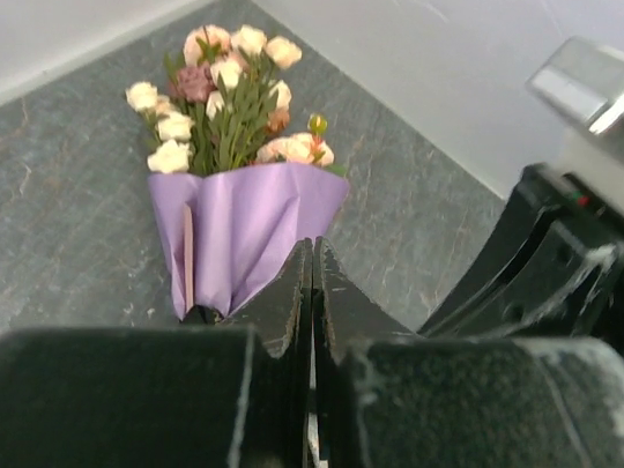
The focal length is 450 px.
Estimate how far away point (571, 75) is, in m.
0.157
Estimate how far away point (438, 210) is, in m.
0.697
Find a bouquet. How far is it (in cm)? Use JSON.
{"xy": [238, 191], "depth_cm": 48.0}
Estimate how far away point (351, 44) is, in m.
0.807
